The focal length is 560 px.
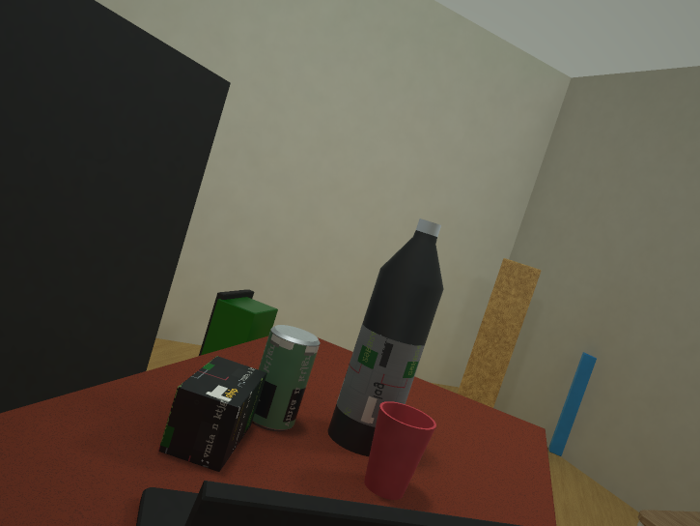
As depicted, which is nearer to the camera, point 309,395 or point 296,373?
point 296,373

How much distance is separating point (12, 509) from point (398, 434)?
14.17 inches

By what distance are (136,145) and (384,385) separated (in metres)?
0.72

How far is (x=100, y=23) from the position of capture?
36.50 inches

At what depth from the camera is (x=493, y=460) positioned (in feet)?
2.76

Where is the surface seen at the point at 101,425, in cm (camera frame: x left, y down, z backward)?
(26.1, 17.1, -59.2)

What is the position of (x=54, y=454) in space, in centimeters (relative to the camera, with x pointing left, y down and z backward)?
(27.1, 17.6, -51.7)

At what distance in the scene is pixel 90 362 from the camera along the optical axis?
118.4 cm

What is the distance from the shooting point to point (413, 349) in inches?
28.02

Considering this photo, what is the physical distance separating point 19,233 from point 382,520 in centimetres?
90.3

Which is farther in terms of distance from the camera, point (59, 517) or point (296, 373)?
point (296, 373)

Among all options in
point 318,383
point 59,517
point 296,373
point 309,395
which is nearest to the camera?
point 59,517

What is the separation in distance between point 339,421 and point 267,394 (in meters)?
0.10

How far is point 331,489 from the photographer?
609mm

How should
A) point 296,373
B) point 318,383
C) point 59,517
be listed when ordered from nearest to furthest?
point 59,517 < point 296,373 < point 318,383

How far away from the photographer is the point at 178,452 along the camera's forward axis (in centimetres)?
57.5

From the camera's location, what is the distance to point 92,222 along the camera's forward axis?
105.8 cm

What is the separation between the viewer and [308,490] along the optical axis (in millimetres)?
593

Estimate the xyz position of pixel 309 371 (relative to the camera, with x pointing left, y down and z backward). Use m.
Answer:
(0.052, 0.139, -0.715)

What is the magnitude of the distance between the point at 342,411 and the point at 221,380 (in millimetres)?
183

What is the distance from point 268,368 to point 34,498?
295 millimetres

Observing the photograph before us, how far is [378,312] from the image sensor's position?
0.71 m
